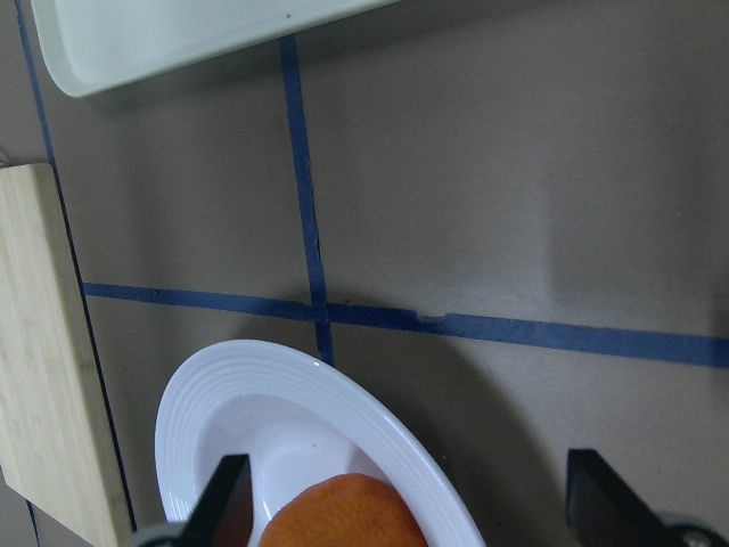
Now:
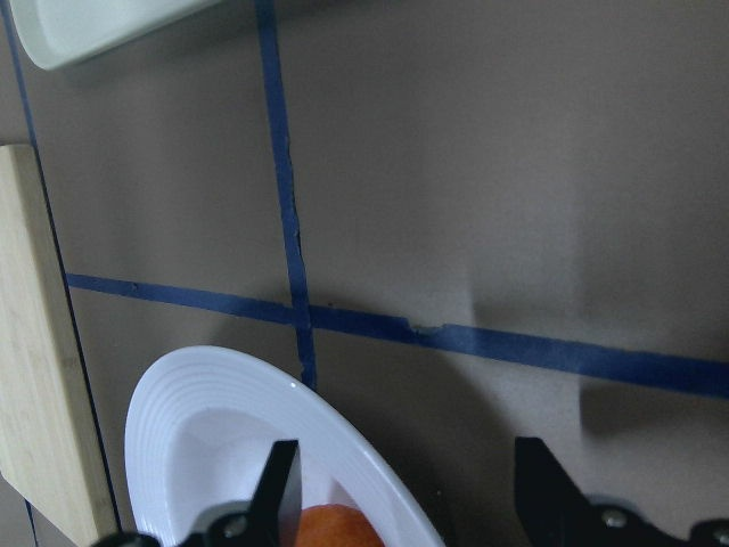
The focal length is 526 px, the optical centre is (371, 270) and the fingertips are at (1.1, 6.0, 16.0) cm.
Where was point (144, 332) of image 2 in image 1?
[164, 335]
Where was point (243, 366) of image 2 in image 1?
[273, 354]
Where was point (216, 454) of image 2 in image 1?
[240, 441]
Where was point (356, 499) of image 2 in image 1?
[377, 461]
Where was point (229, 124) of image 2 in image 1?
[252, 148]
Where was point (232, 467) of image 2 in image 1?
[255, 451]
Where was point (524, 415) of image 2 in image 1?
[514, 385]
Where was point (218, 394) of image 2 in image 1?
[249, 382]
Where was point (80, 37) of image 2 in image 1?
[108, 69]
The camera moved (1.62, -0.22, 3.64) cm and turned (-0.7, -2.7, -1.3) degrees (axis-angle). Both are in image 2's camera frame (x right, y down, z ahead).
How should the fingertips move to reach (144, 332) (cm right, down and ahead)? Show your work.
Same point in image 1: (164, 335)
Lens distortion: small
Without the rotation = (164, 335) rotated by (0.7, 2.7, 1.3) degrees = (191, 323)
Shift in x = 191 - 144 = 47 px
Pixels from centre = 191 - 371 = -180 px
Depth = (focal length * move right - pixels from centre * move ahead) / shift = (526 * 1.62 - (-180) * 3.64) / 47 = (852.12 - (-655.2)) / 47 = 1507.32 / 47 = 32.1 cm
Right of the camera = (x - centre x) * depth / focal length = (144 - 371) * 32.1 / 526 = -13.9 cm
Down from the camera = (y - centre y) * depth / focal length = (332 - 270) * 32.1 / 526 = 3.8 cm
Offset = (right, down, depth) - fingertips = (-13.9, 3.8, 32.1) - (1.1, 6.0, 16.0) = (-15.0, -2.2, 16.1) cm
Would the fingertips close on that exact spot? no
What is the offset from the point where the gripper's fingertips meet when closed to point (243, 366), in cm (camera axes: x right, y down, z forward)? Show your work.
Same point in image 1: (273, 354)
Lens distortion: small
Without the rotation = (273, 354) rotated by (0.7, 2.7, 1.3) degrees = (297, 345)
Shift in x = 297 - 243 = 54 px
Pixels from centre = 297 - 371 = -74 px
Depth = (focal length * move right - pixels from centre * move ahead) / shift = (526 * 1.62 - (-74) * 3.64) / 54 = (852.12 - (-269.36)) / 54 = 1121.48 / 54 = 20.8 cm
Right of the camera = (x - centre x) * depth / focal length = (243 - 371) * 20.8 / 526 = -5.1 cm
Down from the camera = (y - centre y) * depth / focal length = (366 - 270) * 20.8 / 526 = 3.8 cm
Offset = (right, down, depth) - fingertips = (-5.1, 3.8, 20.8) - (1.1, 6.0, 16.0) = (-6.2, -2.2, 4.8) cm
Would the fingertips close on that exact spot? no
